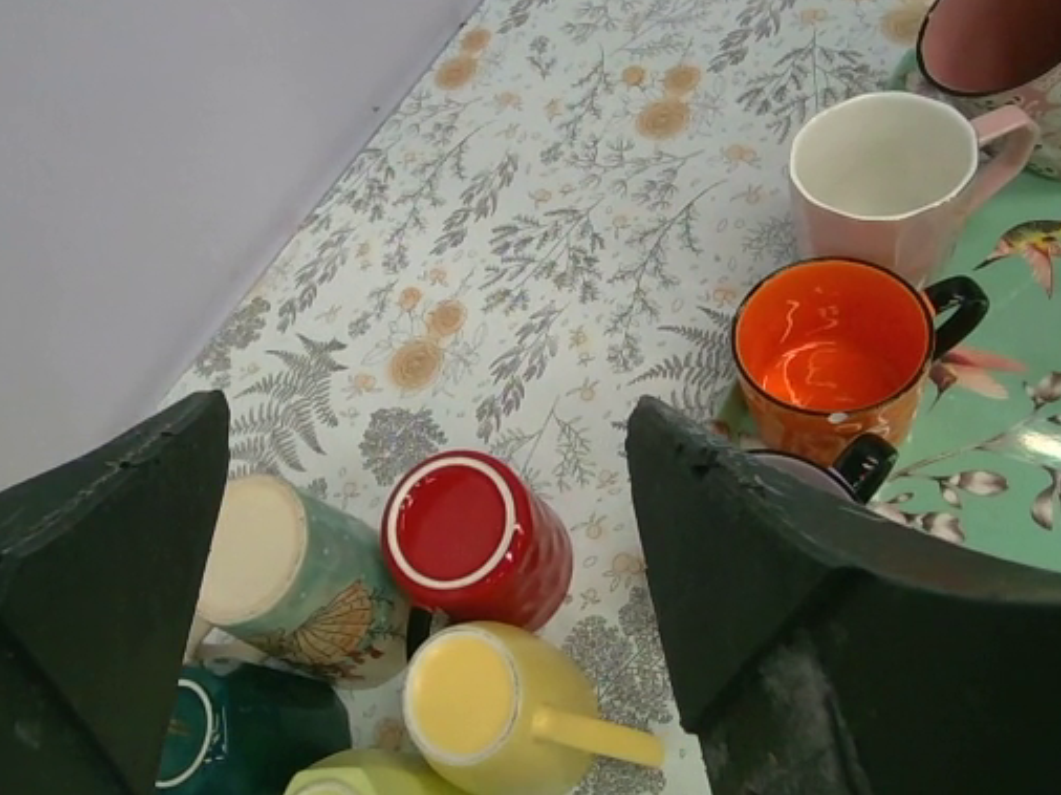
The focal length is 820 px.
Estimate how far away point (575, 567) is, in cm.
46.9
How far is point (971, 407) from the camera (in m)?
0.429
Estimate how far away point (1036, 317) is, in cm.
44.0
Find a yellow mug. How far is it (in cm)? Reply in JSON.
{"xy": [497, 703], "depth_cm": 34.8}
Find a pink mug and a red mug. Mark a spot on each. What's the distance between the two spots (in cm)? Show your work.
Pink mug: at (888, 179), depth ≈ 43.4 cm
Red mug: at (479, 550), depth ≈ 40.5 cm
Difference across the image ≈ 29.0 cm
Depth difference = 43.4 - 40.5 = 2.9 cm
Total distance = sqrt(difference across the image^2 + depth difference^2) = sqrt(29.0^2 + 2.9^2) = 29.1 cm
